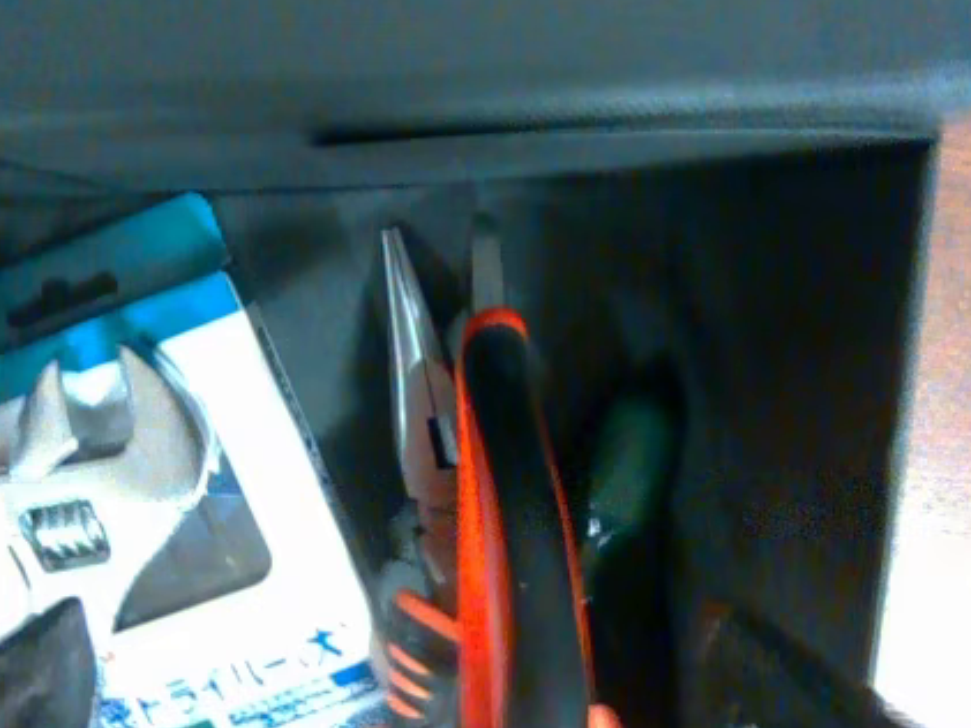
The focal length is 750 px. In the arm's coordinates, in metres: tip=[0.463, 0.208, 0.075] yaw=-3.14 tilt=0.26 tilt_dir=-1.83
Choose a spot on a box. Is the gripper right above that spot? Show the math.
Box: pixel (683, 102)
Where the gripper would land: (381, 455)
Error right in the picture ~ 0.029 m
Error up in the picture ~ 0.064 m
Picture right, in the arm's axes = (cos(yaw), sin(yaw)) = (cos(-3.14), sin(-3.14)) = (-1.000, -0.002)
Picture up, in the arm's axes = (-sin(yaw), cos(yaw)) = (0.002, -1.000)
Move = error right * picture right + error up * picture up = 0.029 * (-1.000, -0.002) + 0.064 * (0.002, -1.000) = (-0.029, -0.064) m
New position = tip + move = (0.463, 0.208) + (-0.029, -0.064) = (0.434, 0.144) m
Length of the move = sqrt((-0.029)**2 + (-0.064)**2) = 0.070 m
Lined up (within 0.02 m)? 0.070 >= 0.02, so no
